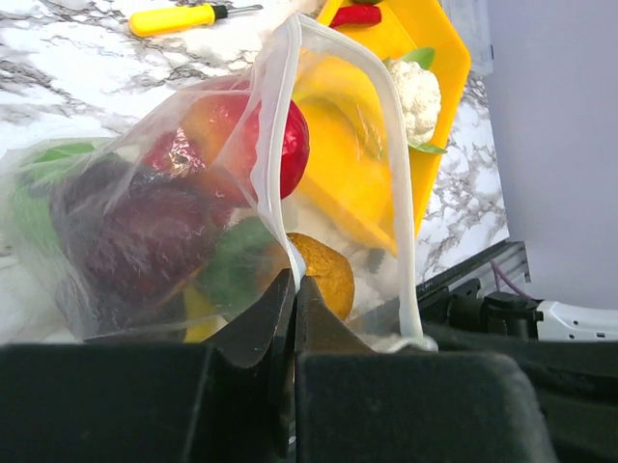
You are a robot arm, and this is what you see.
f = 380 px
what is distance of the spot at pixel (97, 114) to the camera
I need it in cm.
about 31.3 centimetres

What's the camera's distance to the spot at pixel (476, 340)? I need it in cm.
about 20.9 centimetres

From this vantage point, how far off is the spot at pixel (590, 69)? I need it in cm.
about 64.7 centimetres

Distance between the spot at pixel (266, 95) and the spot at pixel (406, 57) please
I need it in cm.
about 44.9 centimetres

